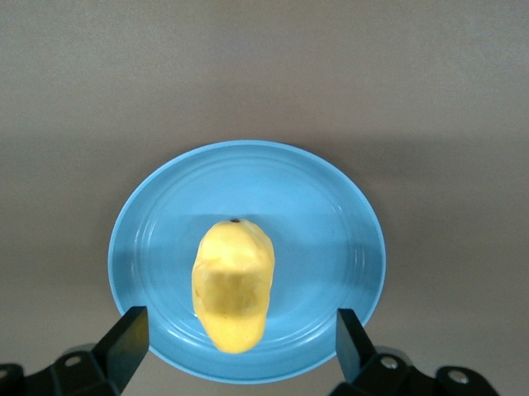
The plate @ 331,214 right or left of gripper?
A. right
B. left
A
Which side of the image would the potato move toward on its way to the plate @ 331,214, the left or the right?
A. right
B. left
A
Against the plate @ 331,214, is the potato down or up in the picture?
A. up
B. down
B
